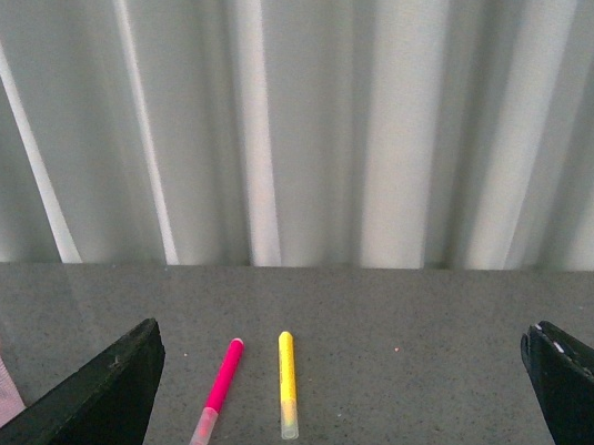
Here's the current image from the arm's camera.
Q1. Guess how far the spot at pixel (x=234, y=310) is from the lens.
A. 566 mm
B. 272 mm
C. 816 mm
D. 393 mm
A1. A

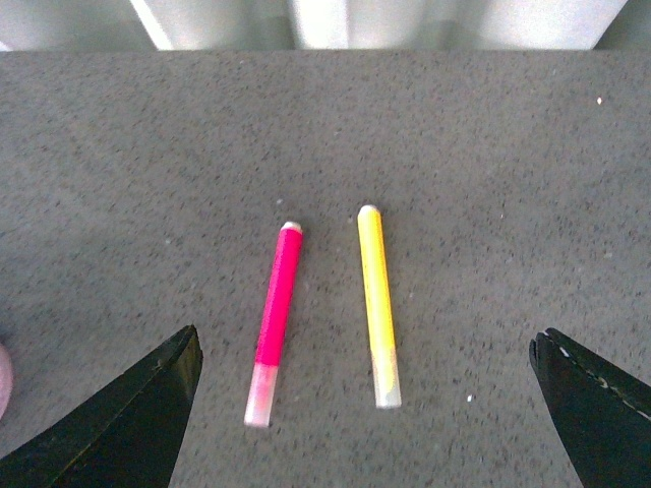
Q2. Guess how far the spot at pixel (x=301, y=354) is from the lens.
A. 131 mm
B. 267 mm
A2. B

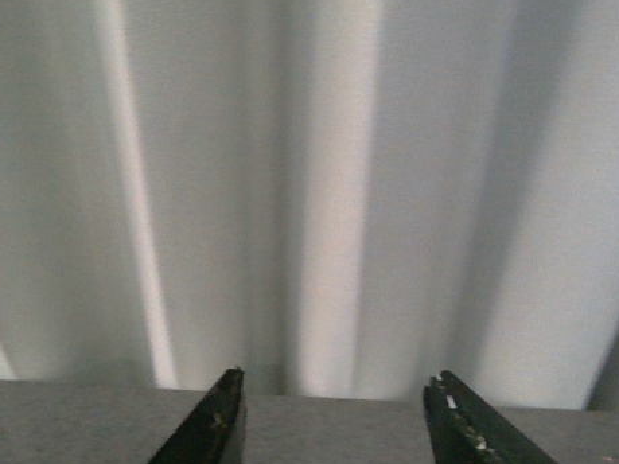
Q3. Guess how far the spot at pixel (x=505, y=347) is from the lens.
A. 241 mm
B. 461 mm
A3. B

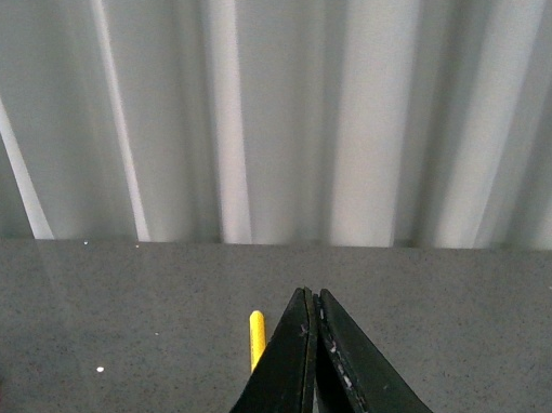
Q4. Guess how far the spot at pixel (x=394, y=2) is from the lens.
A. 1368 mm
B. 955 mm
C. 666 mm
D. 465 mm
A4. D

